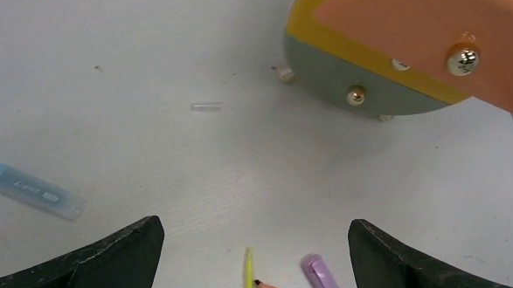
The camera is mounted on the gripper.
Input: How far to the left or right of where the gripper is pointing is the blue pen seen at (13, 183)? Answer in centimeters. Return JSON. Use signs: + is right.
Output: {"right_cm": -22.4}
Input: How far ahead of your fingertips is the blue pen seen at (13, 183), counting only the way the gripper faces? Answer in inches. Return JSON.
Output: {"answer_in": 4.5}
